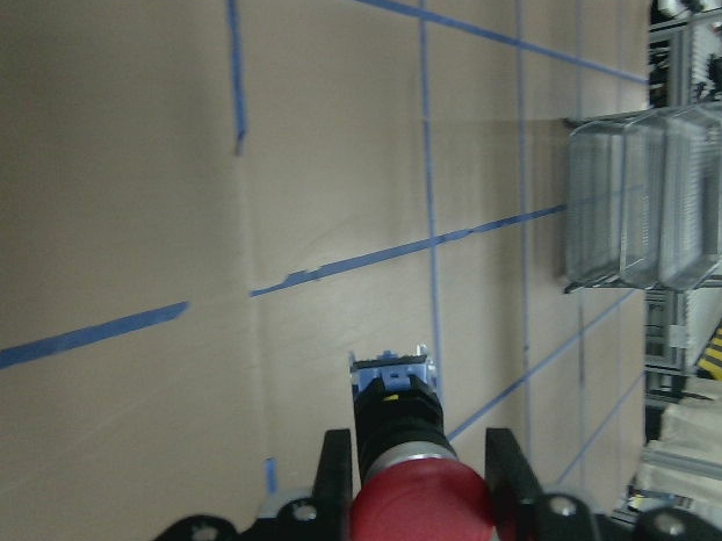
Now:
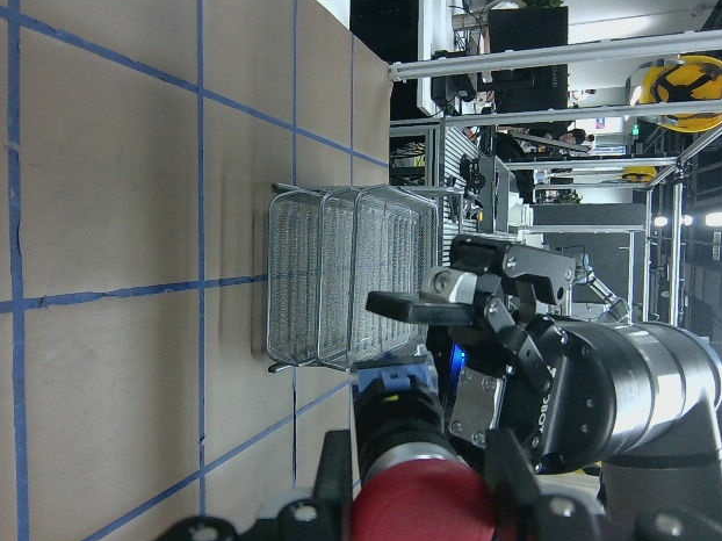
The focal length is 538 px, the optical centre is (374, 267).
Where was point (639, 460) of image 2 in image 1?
out of view
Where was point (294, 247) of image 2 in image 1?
[590, 178]
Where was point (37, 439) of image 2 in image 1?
[445, 342]
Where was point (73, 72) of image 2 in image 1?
[450, 49]
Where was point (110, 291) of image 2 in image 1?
[475, 228]
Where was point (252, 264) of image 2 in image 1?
[553, 195]
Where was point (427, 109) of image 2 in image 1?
[670, 10]
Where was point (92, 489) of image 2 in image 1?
[471, 382]
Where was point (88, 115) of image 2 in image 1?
[459, 84]
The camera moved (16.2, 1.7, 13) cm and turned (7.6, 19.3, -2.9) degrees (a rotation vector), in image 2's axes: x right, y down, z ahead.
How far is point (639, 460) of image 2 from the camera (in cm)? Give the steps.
Match in image 1: out of view, so can't triangulate
Depth by eye ≈ 33.5 cm
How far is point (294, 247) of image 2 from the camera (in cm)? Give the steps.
Match in image 1: (590, 178)
Lens distortion: small
With the camera's turn undone = (590, 178) rotated by (-7.6, -19.3, 2.9) degrees = (399, 260)
Shift in x = 399 − 294 = 105 px
Pixels from centre = 399 − 374 = 25 px
Depth = (focal length × move right − pixels from centre × move ahead) ÷ shift = (538 × 16.2 − 25 × 13) ÷ 105 = (8715.6 − 325) ÷ 105 = 8390.6 ÷ 105 = 79.9 cm
